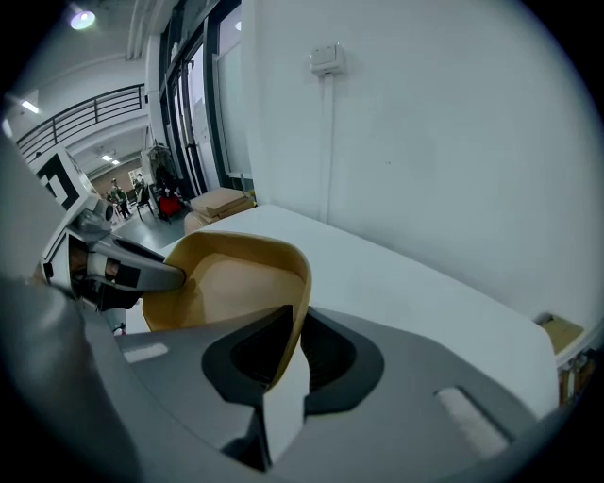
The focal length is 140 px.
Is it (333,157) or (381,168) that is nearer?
(381,168)

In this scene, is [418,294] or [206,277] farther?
[418,294]

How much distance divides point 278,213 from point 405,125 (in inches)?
18.99

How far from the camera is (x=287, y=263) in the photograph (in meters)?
0.141

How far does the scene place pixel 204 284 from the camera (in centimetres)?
15.2

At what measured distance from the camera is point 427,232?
31.5 centimetres

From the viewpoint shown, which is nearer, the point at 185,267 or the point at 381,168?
the point at 185,267

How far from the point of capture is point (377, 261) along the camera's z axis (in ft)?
1.060

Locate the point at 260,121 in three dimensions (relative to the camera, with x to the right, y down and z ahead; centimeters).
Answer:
(-14.6, -44.0, 43.7)

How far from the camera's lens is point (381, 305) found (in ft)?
0.764

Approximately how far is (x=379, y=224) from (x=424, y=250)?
0.507ft

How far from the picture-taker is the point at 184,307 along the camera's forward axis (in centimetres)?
14.1

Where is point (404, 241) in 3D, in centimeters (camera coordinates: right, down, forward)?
(30.8, 0.9, 37.0)

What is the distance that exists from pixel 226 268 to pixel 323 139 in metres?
0.425

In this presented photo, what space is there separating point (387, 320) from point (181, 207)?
350.3 centimetres

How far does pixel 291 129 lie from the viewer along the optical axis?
1.349ft

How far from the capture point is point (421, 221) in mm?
316
